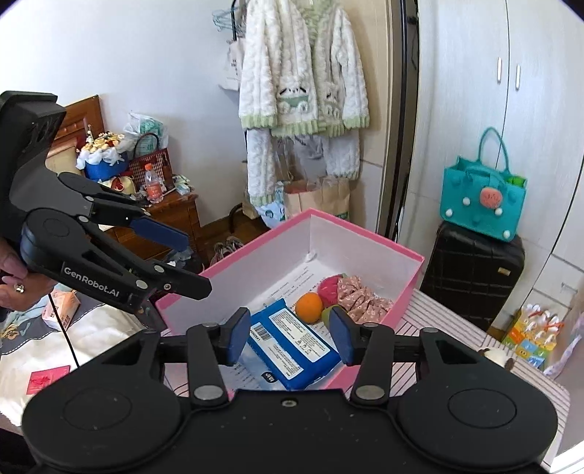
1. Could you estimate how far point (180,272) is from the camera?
The depth of point (180,272) is 7.0 inches.
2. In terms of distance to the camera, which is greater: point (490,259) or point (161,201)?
When point (490,259) and point (161,201) are compared by camera distance, the farther is point (161,201).
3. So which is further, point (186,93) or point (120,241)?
Of point (186,93) and point (120,241), the camera is farther from point (186,93).
